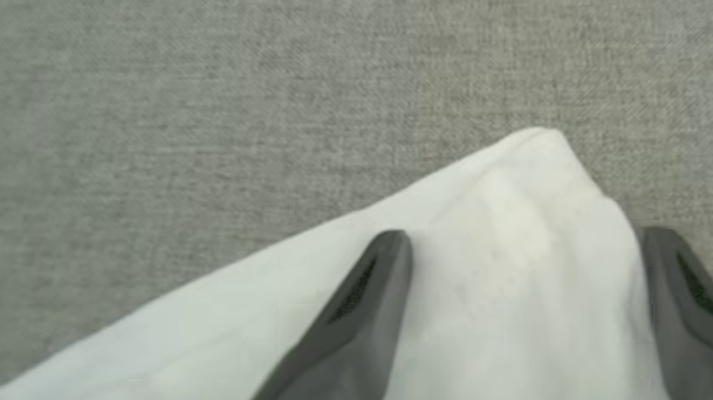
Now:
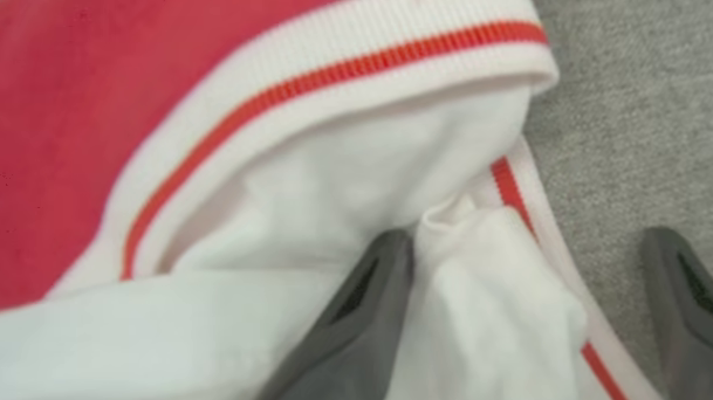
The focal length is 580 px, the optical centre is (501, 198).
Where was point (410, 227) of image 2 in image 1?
moved
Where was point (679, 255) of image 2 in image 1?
on the gripper
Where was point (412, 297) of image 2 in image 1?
moved
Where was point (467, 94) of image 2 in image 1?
moved
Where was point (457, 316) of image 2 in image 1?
moved
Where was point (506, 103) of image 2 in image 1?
moved
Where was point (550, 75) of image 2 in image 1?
moved
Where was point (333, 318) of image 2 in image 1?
on the gripper
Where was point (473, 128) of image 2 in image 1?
moved
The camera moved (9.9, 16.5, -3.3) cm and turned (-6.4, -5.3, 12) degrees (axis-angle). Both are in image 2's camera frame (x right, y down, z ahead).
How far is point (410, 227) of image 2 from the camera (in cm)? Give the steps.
Same point in image 1: it moved, so can't triangulate
Depth ≈ 10.0 cm
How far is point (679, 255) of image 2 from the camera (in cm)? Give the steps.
Same point in image 1: it moves with the camera, so can't triangulate
Depth ≈ 9.3 cm
